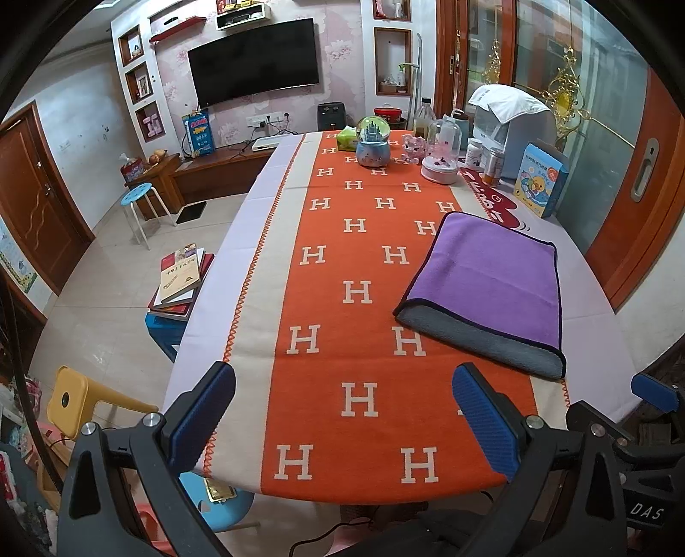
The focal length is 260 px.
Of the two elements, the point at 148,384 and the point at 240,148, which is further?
the point at 240,148

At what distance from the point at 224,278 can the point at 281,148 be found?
656 mm

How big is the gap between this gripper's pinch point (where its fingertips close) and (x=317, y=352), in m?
0.241

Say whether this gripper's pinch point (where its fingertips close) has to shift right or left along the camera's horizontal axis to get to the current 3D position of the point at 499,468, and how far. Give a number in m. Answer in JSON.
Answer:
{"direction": "right", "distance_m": 0.054}

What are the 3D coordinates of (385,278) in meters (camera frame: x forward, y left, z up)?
(0.442, -0.075, 0.020)

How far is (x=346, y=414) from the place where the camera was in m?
0.305

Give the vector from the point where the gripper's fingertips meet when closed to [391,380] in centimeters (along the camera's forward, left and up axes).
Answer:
(20.0, -6.7, -8.4)

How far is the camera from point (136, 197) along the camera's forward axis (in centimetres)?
149.8

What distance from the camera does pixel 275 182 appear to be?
0.692 meters

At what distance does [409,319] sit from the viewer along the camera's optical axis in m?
0.371

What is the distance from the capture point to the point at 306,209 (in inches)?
23.10

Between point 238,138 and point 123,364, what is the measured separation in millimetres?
2134

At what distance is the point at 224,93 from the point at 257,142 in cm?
61.0

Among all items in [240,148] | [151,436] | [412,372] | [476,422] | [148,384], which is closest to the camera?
[151,436]

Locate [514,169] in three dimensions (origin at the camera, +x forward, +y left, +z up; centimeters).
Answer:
(63.7, -54.9, 38.0)

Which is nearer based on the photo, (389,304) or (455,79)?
(389,304)

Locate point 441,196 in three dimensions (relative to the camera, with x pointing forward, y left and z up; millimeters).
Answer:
(605, -254, 239)

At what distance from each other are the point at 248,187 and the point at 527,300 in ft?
7.349

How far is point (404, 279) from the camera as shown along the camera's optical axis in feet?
1.441

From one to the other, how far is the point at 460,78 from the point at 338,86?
3.670ft

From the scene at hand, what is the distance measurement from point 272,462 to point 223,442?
73mm

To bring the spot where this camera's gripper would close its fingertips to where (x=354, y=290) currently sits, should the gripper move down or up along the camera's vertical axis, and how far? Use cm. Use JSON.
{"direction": "up", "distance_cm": 3.5}

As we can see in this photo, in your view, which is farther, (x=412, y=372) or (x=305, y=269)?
(x=305, y=269)

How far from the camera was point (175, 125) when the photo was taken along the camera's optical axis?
182.9cm

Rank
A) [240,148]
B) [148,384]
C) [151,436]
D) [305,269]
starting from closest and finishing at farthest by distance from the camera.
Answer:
[151,436], [305,269], [148,384], [240,148]

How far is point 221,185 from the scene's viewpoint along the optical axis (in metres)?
2.052

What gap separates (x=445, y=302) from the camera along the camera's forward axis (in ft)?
1.295
